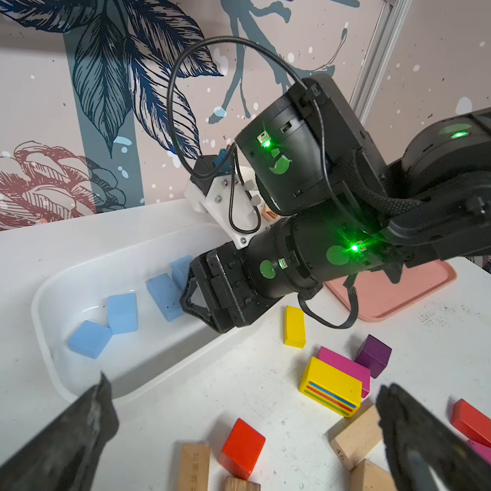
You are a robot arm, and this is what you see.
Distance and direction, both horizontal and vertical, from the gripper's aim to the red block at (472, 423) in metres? Right 0.248m, down 0.212m
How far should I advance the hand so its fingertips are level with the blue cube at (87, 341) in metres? ~0.153m
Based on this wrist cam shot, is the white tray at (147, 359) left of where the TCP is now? Yes
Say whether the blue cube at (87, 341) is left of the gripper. Yes
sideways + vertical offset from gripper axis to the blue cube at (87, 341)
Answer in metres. Left 0.164m, down 0.134m
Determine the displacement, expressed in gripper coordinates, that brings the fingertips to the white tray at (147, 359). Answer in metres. Left 0.105m, down 0.159m, forward 0.154m
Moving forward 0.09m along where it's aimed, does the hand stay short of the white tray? Yes
